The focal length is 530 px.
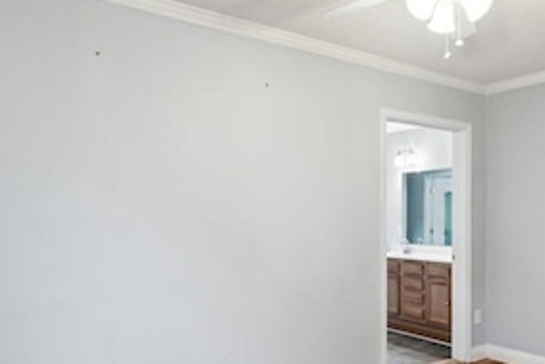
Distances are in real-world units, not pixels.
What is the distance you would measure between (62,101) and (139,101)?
368 mm

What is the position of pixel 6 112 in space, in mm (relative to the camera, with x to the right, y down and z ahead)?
(-1193, -312, 2795)

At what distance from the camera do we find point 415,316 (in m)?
5.23

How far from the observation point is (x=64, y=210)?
2878mm

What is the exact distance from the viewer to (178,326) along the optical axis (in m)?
3.12

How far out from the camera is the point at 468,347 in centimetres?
430

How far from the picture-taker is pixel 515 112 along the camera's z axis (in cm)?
427

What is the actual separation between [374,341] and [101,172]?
7.19 ft

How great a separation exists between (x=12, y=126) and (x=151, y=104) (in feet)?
2.16

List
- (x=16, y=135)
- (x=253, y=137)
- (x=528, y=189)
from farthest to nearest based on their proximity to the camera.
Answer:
(x=528, y=189)
(x=253, y=137)
(x=16, y=135)

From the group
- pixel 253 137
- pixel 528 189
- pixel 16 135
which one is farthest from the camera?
pixel 528 189

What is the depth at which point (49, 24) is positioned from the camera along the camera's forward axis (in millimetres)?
2913

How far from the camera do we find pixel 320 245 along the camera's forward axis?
3638mm

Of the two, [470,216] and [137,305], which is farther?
[470,216]

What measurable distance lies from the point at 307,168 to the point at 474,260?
1.88 m

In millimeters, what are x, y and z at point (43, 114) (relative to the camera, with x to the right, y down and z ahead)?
(-1065, -316, 2867)

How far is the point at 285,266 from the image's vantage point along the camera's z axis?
3485 mm

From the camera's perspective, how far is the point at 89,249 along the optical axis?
2.92 meters

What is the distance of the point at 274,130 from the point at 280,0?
2.67 ft

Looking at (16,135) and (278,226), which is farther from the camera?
(278,226)

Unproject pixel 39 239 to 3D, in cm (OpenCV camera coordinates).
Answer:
(-108, 29, 282)

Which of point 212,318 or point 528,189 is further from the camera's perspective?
point 528,189

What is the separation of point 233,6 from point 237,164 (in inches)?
35.7
